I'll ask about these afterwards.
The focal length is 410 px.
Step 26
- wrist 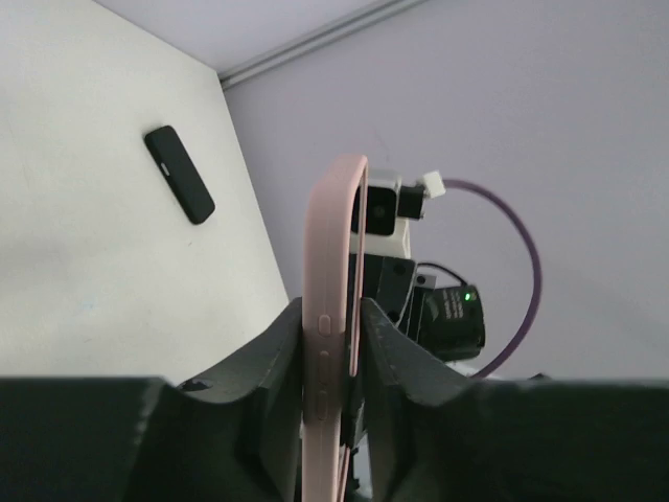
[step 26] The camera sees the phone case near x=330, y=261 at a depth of 10.9 cm.
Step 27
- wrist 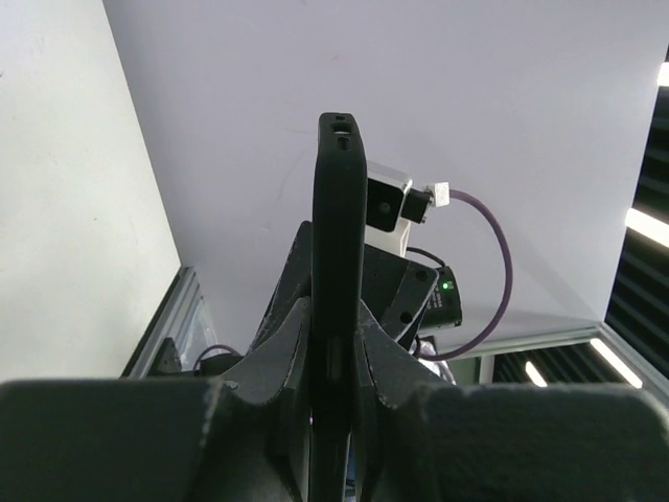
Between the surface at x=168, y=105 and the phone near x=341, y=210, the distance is 71.3 cm.
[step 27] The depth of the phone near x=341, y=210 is 9.1 cm.
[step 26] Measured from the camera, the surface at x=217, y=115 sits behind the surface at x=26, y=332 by 45.4 cm.
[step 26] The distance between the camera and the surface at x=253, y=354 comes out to 9.2 cm.
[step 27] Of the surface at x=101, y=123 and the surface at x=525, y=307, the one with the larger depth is the surface at x=525, y=307.
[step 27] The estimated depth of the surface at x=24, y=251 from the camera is 35.4 cm.
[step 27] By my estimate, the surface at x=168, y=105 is 69.4 cm from the camera.
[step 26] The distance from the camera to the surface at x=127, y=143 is 53.0 cm.
